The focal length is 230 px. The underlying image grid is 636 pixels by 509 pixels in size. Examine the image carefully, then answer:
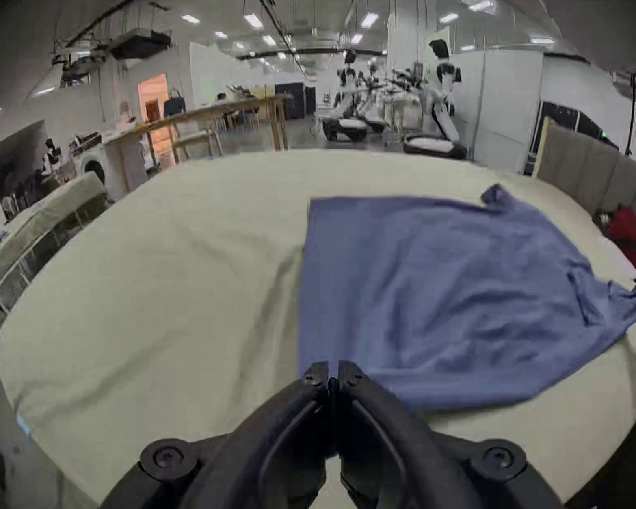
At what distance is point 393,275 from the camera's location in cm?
29.1

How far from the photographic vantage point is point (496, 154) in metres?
2.23

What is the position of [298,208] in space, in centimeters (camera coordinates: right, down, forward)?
(-4.1, -9.6, 47.0)

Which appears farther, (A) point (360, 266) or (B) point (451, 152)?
(B) point (451, 152)

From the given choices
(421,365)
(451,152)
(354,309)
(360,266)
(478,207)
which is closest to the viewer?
(421,365)

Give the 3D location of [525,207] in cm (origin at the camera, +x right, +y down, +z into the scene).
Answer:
(53.6, -13.0, 43.1)

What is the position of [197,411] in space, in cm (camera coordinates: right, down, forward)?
(-11.2, 14.1, 16.0)

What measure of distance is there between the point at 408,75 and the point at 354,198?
85.44 inches

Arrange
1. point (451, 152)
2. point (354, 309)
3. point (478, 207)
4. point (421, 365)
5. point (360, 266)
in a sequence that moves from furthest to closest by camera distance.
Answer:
point (451, 152) > point (478, 207) > point (360, 266) > point (354, 309) > point (421, 365)

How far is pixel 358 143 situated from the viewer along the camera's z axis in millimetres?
3417

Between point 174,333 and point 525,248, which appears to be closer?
point 174,333

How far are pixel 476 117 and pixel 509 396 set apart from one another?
12.184ft

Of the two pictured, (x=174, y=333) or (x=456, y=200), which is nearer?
(x=174, y=333)

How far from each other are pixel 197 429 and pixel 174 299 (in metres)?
0.18

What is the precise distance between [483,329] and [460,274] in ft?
0.31

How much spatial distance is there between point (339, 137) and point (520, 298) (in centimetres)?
370.1

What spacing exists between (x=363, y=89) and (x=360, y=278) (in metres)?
3.76

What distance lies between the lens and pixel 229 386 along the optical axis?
0.600 feet

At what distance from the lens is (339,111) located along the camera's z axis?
326.4cm

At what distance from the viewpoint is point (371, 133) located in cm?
421.3

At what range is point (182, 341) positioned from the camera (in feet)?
0.72

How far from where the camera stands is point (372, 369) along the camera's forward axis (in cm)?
18.7

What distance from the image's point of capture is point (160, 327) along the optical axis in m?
0.24
